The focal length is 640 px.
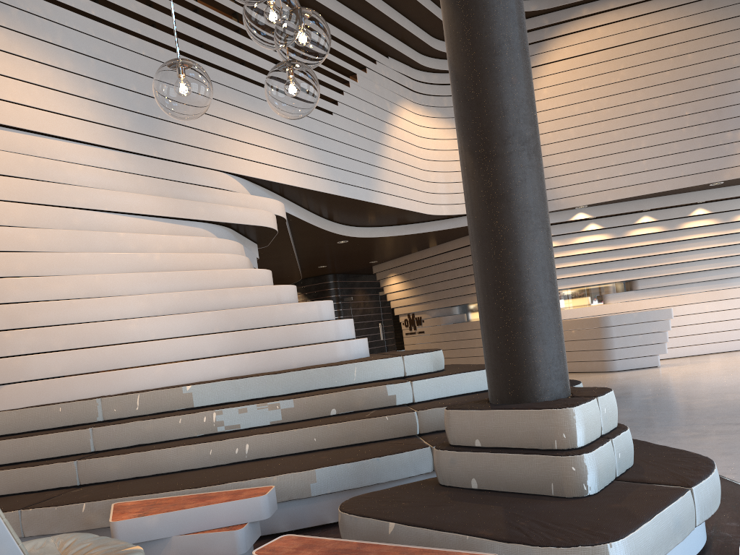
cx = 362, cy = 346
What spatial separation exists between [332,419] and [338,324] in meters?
1.15

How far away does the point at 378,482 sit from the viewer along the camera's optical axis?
3.83m

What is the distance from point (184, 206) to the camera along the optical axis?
5738 millimetres

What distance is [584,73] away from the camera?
396 inches

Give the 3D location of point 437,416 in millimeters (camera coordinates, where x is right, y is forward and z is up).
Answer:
(512, 4354, -480)

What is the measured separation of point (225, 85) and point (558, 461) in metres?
5.45

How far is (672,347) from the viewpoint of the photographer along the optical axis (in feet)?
36.5

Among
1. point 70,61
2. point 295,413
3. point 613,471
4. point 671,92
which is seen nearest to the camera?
point 613,471

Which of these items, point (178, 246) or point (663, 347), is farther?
point (663, 347)

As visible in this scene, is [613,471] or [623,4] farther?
[623,4]

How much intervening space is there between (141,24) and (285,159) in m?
2.04

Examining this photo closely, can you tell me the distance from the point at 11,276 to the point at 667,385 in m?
7.18

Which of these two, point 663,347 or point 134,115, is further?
point 663,347

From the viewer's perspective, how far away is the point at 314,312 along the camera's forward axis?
533 cm

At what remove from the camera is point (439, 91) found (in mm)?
10530

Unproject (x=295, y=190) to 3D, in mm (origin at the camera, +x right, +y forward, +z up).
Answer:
(-786, 7508, 1839)

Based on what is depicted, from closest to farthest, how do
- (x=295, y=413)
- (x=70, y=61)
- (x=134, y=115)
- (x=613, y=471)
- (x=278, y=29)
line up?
1. (x=278, y=29)
2. (x=613, y=471)
3. (x=295, y=413)
4. (x=70, y=61)
5. (x=134, y=115)

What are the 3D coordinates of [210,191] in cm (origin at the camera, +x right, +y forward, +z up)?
(-146, 613, 149)

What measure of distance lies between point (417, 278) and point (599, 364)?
4.94 metres

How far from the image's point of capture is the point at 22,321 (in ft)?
14.3

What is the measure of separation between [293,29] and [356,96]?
7332 millimetres

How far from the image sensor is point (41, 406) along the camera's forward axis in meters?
4.30

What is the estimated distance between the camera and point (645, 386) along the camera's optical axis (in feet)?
26.5
